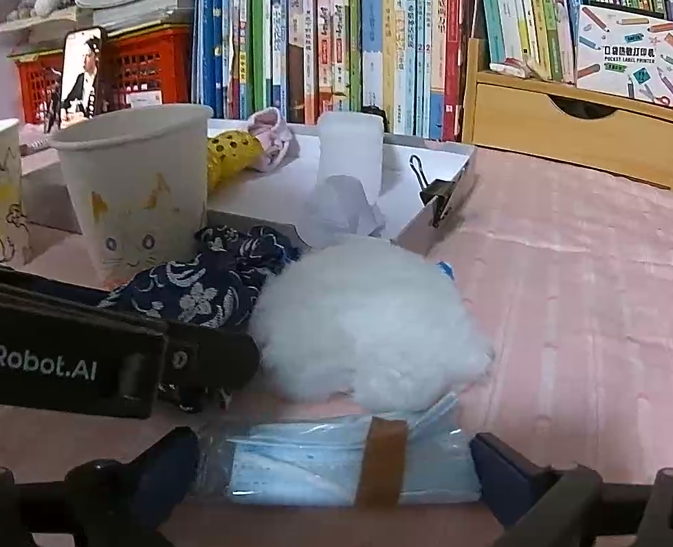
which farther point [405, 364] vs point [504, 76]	point [504, 76]
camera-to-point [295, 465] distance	13 centimetres
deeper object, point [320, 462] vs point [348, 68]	point [348, 68]
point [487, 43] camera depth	54 centimetres
